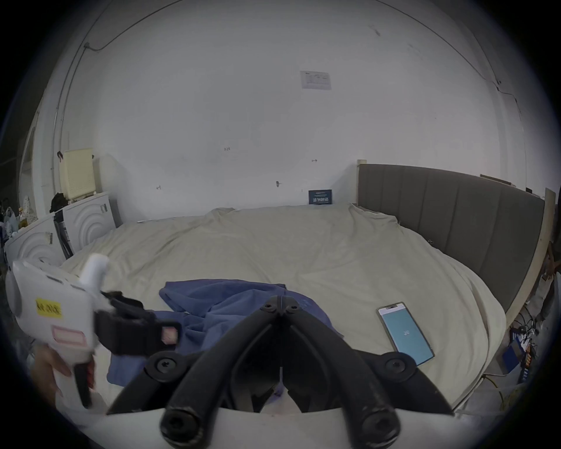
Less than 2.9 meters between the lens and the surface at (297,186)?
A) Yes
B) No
A

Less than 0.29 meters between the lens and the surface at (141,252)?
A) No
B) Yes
A

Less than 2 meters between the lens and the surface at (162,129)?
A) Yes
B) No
A

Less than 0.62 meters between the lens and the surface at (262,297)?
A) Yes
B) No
A

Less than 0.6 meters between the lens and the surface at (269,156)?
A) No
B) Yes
A

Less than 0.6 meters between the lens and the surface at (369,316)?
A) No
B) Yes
B

